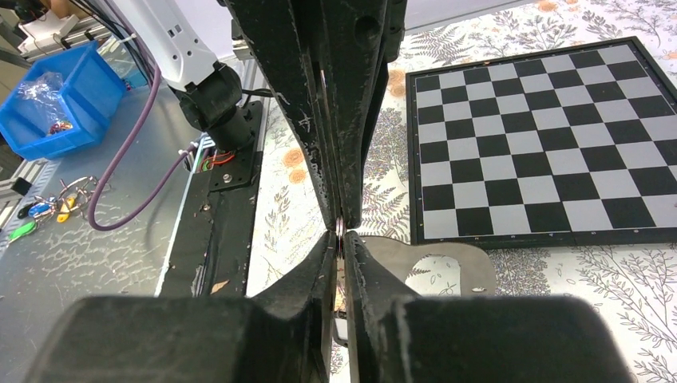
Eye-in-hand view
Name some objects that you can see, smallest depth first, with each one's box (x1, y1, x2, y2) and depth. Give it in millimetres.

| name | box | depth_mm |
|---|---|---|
| black and white chessboard | [407, 38, 677, 248] | 395 |
| clear plastic bag | [18, 72, 72, 135] | 668 |
| blue plastic bin | [0, 41, 126, 160] | 706 |
| clear plastic bag | [97, 38, 137, 79] | 905 |

